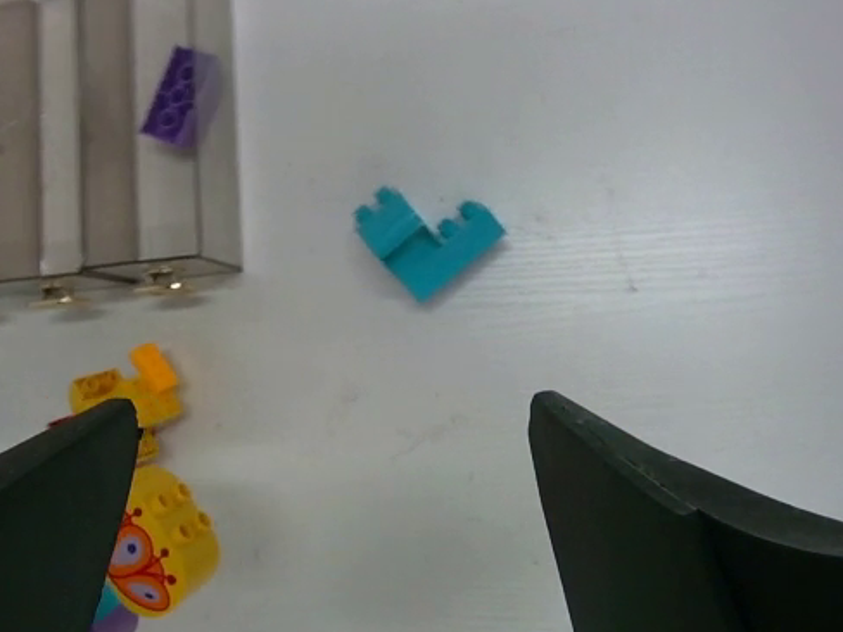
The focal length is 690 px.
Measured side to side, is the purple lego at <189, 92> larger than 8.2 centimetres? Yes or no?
No
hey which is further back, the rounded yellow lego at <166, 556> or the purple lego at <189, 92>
The purple lego
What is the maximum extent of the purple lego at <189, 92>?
6.3 centimetres
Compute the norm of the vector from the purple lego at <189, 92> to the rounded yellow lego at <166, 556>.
29.3 centimetres
